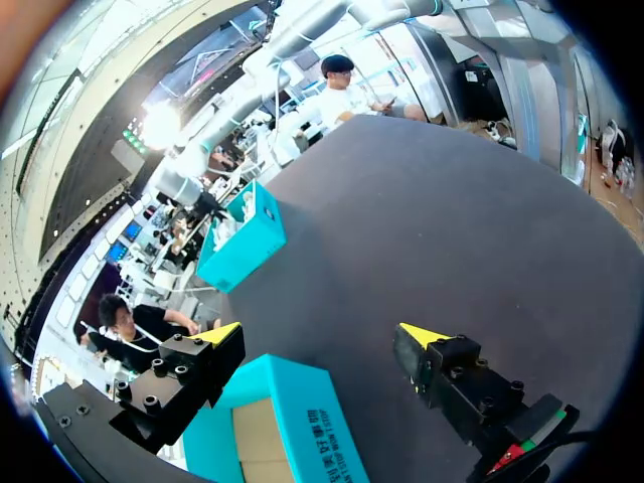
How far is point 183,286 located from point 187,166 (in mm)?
2349

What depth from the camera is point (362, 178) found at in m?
0.617

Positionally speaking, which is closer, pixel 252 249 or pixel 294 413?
pixel 294 413

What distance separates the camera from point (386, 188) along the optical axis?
1.719 ft

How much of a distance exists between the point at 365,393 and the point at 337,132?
44.71 inches

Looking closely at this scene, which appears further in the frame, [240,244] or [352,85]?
[352,85]

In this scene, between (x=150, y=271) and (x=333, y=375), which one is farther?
(x=150, y=271)

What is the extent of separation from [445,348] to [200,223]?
2463mm

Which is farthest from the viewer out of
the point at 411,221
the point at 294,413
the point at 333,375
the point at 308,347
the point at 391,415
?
the point at 411,221

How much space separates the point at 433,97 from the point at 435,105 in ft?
0.302

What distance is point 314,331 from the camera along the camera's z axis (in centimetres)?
40.1

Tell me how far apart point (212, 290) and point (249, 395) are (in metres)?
2.694

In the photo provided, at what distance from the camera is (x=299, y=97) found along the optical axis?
518.6 cm

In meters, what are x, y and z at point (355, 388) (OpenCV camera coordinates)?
(0.057, 0.228, 0.282)

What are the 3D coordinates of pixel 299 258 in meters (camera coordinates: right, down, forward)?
(-0.056, 0.031, 0.571)

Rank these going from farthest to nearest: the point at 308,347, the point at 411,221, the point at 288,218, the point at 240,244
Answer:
the point at 288,218, the point at 240,244, the point at 411,221, the point at 308,347

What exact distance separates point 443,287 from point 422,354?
27.7 centimetres

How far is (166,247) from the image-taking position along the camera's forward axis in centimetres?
290.6

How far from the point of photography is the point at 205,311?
1.733 m

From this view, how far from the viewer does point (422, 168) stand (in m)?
0.486

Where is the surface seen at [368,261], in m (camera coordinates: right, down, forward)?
(0.100, 0.030, 0.428)

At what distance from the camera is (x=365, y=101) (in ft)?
4.545

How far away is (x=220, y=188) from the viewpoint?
2.259m
